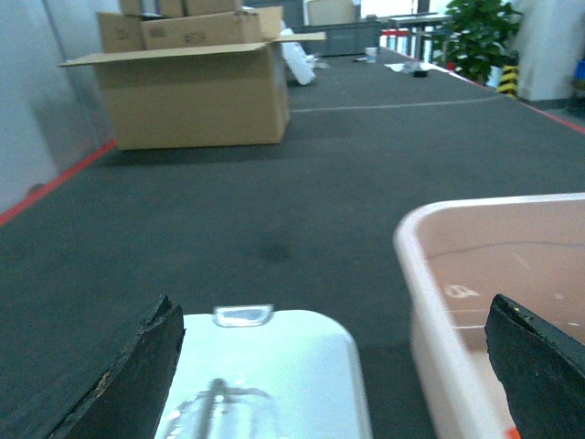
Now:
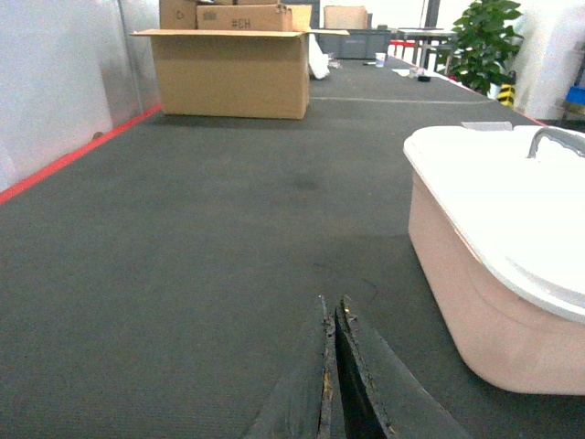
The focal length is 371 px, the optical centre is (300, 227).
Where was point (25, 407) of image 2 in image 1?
out of view
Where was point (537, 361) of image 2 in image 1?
out of view
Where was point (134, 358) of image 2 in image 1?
out of view
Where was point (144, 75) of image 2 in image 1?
[97, 106]
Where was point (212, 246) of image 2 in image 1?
hidden
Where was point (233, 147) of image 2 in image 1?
[191, 194]
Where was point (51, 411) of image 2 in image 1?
out of view
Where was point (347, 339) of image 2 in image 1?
on the gripper
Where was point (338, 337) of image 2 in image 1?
on the gripper
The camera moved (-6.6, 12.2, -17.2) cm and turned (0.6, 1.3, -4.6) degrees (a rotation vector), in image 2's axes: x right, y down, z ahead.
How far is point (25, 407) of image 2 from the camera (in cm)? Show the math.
Match in image 1: out of view, so can't triangulate
Estimated depth: about 31.1 cm
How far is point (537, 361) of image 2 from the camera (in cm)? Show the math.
Match in image 1: out of view, so can't triangulate
Estimated depth: about 28.3 cm
